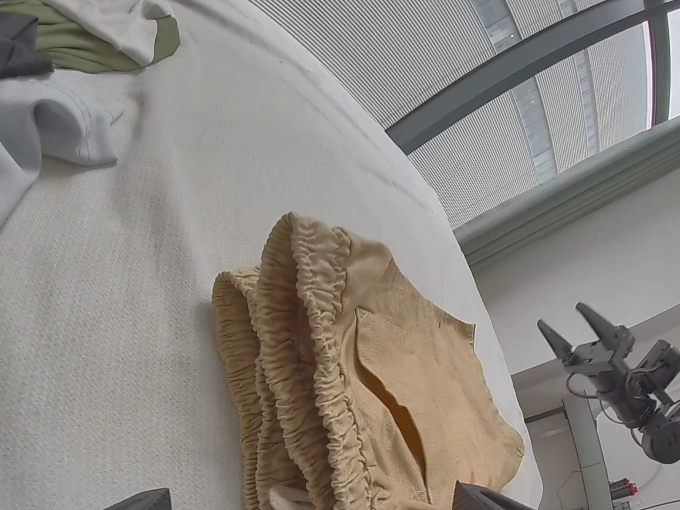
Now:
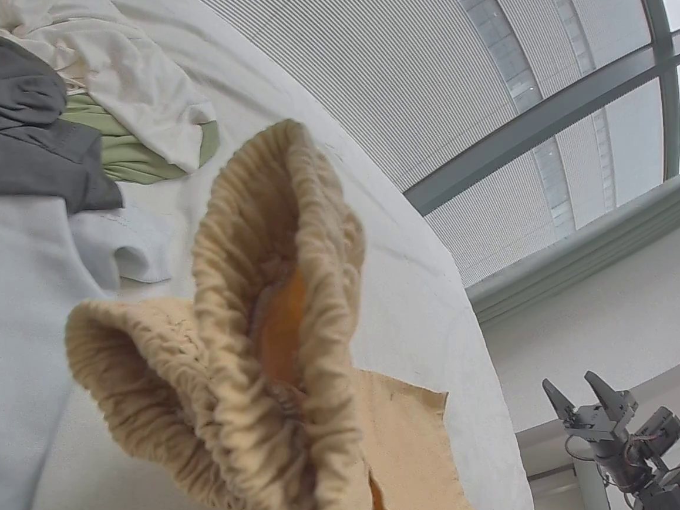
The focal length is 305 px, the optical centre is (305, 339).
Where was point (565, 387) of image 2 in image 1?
[560, 326]
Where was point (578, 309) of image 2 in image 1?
[565, 251]
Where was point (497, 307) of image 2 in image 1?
[483, 250]
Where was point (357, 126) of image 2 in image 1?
[331, 61]
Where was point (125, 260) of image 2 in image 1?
[50, 128]
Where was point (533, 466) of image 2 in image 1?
[527, 408]
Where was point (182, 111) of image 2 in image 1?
[134, 4]
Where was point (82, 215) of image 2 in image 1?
[1, 82]
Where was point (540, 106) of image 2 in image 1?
[518, 45]
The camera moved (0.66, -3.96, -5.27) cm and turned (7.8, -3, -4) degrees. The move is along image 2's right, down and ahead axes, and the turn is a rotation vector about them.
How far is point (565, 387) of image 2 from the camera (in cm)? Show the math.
Match in image 1: (560, 326)
Lens distortion: too large to triangulate
Depth ≈ 148.1 cm
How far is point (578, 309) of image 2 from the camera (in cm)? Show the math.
Match in image 1: (565, 251)
Lens distortion: too large to triangulate
Depth ≈ 151.3 cm
